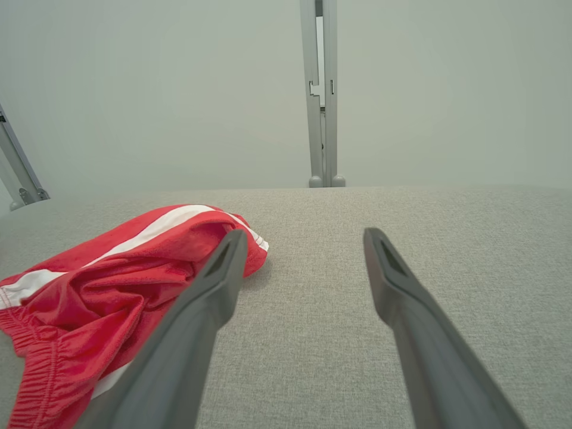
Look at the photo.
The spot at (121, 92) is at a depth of 84.4 cm.
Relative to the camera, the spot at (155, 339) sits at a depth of 6.6 cm.
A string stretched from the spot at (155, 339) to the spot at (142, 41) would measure 92.0 cm.
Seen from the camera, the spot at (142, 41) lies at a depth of 76.8 cm.
